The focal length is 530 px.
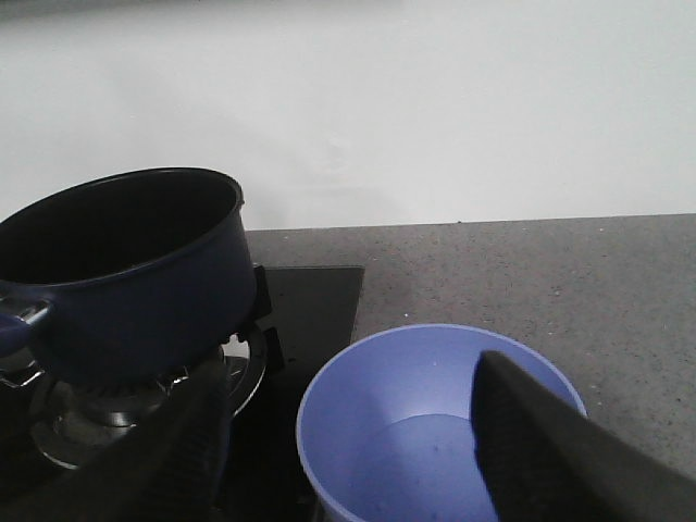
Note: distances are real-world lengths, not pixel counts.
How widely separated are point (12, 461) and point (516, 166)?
0.525 meters

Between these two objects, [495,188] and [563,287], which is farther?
[495,188]

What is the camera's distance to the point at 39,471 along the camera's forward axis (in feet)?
1.197

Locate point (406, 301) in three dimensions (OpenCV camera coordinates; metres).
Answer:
(0.051, 0.049, 0.501)

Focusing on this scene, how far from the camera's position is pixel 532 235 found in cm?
58.0

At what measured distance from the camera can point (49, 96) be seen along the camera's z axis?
612 millimetres

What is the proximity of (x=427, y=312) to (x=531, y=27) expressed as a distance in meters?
0.292

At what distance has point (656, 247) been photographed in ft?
1.748

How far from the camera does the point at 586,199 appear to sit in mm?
596

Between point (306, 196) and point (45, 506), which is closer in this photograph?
point (45, 506)

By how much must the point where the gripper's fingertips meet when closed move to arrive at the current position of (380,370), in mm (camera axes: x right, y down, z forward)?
(17, 47, 230)

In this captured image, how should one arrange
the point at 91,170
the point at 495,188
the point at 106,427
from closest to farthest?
the point at 106,427
the point at 495,188
the point at 91,170

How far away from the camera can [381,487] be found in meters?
0.313

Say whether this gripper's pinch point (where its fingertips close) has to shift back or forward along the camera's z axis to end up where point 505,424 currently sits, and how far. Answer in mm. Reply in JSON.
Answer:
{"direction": "back", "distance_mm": 22}

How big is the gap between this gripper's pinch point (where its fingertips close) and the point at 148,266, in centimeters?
22.2

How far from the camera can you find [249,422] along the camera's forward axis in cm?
38.5

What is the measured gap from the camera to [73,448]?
0.366 metres

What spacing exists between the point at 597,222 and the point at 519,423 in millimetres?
559

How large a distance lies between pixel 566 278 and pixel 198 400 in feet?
1.539

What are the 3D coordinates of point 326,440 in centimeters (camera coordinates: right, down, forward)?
(-1.5, 10.9, 30.4)

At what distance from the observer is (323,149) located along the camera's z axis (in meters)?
0.603

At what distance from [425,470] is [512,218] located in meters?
0.366

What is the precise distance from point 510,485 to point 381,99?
1.684ft

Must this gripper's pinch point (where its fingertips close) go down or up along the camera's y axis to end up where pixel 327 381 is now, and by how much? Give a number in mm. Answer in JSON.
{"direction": "down", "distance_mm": 47}

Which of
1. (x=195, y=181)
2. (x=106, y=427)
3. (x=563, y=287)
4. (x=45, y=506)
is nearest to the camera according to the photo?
(x=45, y=506)

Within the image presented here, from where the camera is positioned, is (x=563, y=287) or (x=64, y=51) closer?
(x=563, y=287)

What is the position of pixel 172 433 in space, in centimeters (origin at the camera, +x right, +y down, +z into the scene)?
(-2.8, 2.8, 8.3)
